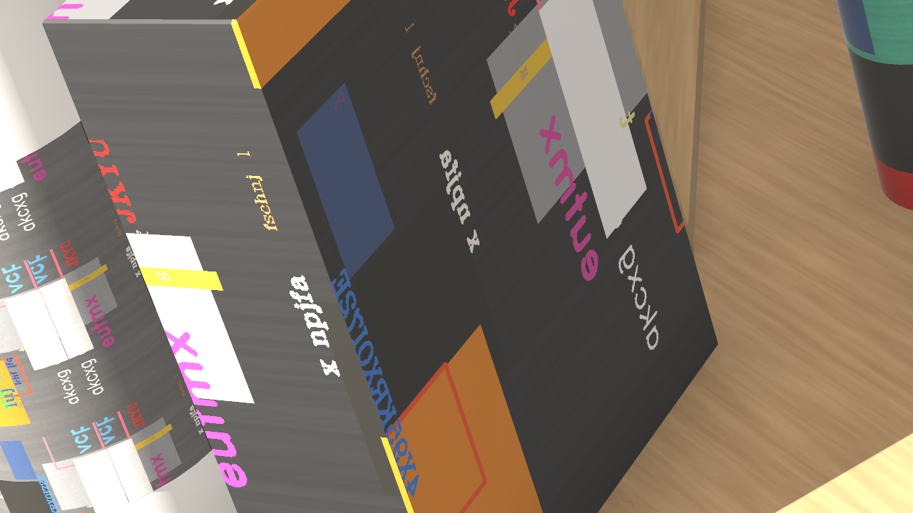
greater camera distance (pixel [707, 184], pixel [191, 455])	pixel [707, 184]
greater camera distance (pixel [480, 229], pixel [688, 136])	pixel [688, 136]
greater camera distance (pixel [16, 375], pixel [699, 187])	pixel [699, 187]
